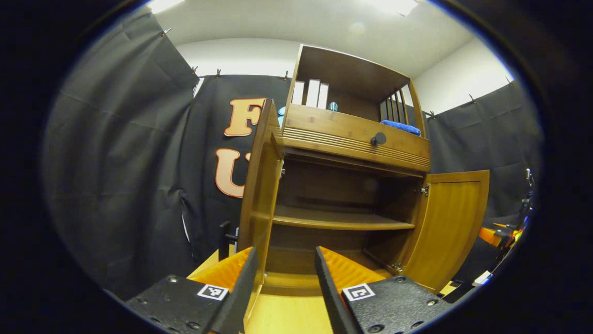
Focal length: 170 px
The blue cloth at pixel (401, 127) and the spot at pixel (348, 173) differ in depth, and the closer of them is the blue cloth at pixel (401, 127).
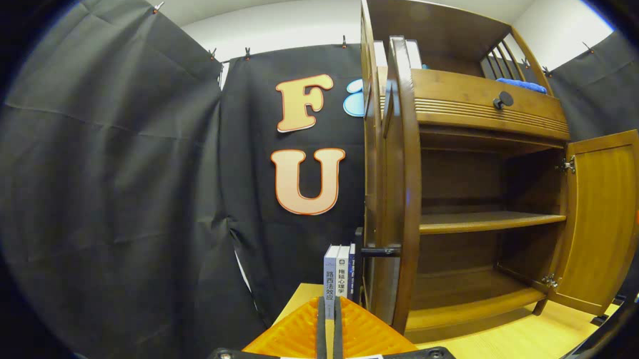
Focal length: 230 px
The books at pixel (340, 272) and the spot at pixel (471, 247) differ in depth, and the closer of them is the books at pixel (340, 272).
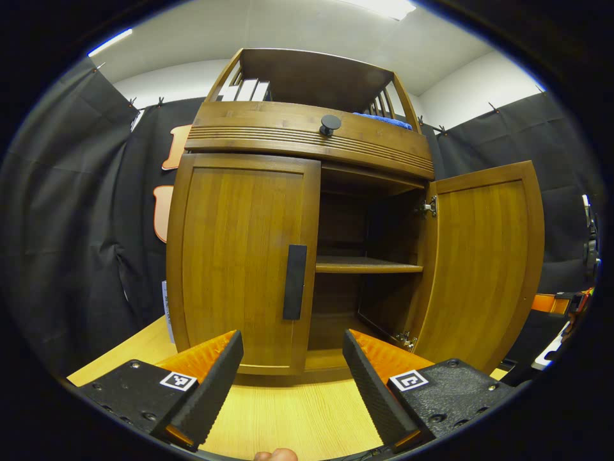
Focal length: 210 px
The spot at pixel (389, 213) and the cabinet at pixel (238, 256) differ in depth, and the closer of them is the cabinet at pixel (238, 256).
